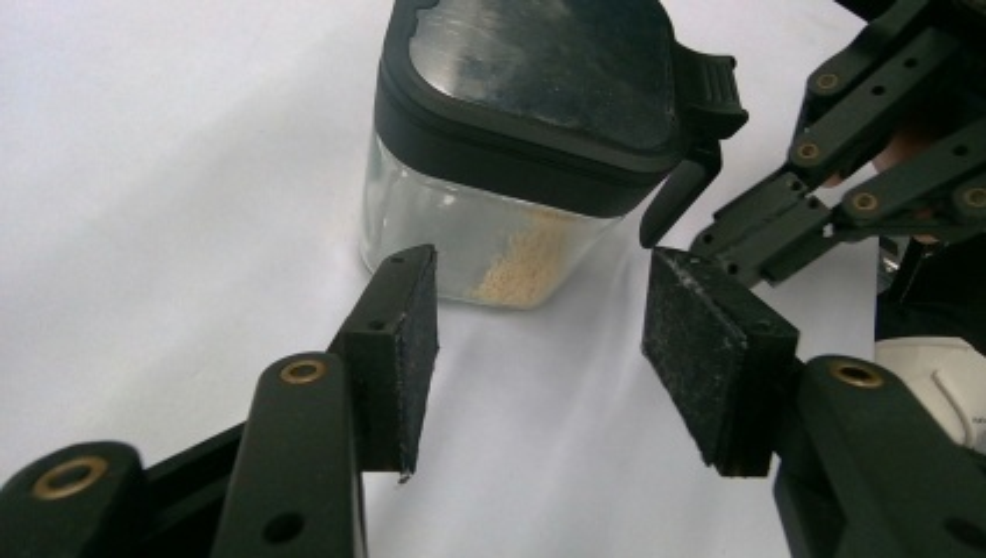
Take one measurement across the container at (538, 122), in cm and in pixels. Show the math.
Real span ~ 7.8 cm
Edge pixels: (370, 154), (687, 154)
Span in the image = 687 - 370 = 317 px
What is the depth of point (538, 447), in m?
0.167
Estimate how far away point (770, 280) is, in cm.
14.9
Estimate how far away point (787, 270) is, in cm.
14.6
